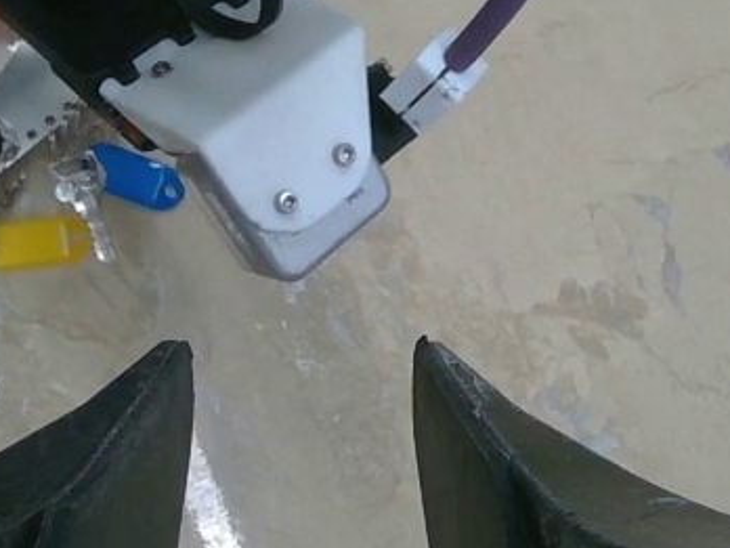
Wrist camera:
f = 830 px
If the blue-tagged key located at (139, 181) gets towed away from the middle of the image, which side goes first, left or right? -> left
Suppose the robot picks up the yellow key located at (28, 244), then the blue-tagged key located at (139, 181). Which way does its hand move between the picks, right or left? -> right
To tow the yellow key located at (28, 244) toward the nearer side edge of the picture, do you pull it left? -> yes
